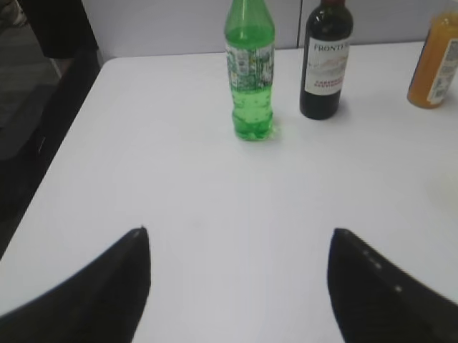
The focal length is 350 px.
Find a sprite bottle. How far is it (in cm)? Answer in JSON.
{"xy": [250, 74], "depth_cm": 43.7}
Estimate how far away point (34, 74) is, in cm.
227.4
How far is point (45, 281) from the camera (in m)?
0.39
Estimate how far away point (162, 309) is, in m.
0.36
